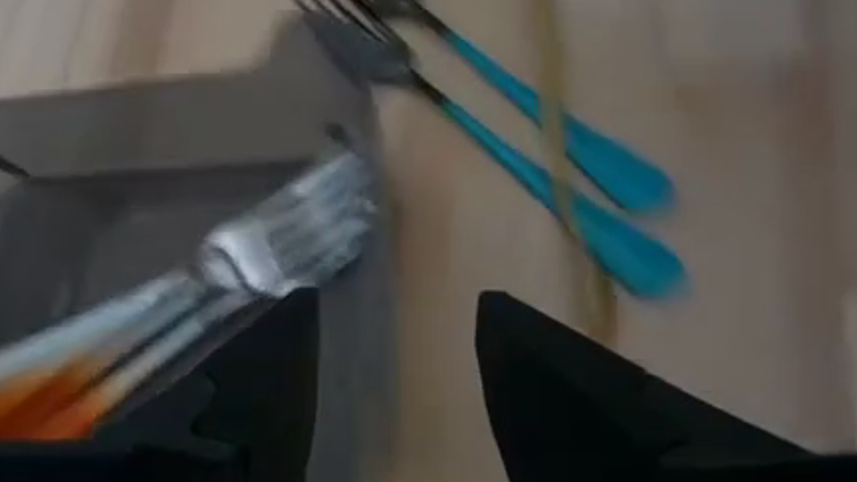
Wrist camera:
aligned with the dark-tined fork at (362, 42) within 1.9 centimeters? (Y/N) N
What's the distance from my viewpoint to the dark-tined fork at (362, 42)? 25.3 centimeters
